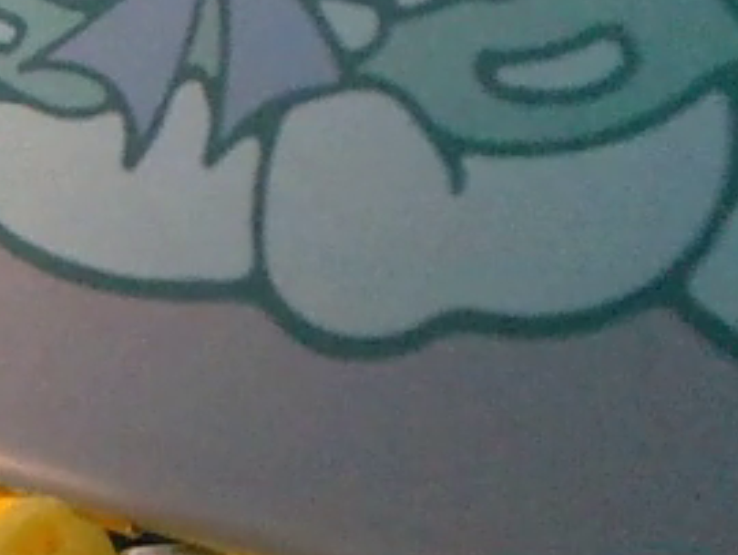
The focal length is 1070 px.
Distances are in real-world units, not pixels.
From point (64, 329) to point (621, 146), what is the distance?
0.03 m

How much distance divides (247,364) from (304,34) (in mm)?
20

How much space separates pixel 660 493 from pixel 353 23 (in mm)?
30

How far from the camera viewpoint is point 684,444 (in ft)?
0.18

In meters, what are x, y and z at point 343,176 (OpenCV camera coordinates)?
(-0.002, -0.006, 0.061)

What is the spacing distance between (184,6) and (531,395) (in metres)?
0.03

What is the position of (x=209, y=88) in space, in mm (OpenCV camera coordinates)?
(-10, -11, 64)

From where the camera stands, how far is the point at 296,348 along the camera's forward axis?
2.37 inches

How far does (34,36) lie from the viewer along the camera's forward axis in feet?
0.23

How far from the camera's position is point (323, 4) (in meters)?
0.06

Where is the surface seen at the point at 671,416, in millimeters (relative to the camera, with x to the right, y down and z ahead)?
(14, 7, 54)

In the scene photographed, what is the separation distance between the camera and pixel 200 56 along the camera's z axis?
0.211 feet

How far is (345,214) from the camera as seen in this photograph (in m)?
0.06

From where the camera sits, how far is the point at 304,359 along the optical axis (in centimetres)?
6.0

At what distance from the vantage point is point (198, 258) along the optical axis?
0.06 m

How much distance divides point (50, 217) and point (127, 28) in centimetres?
1.3

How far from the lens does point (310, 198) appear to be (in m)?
0.06
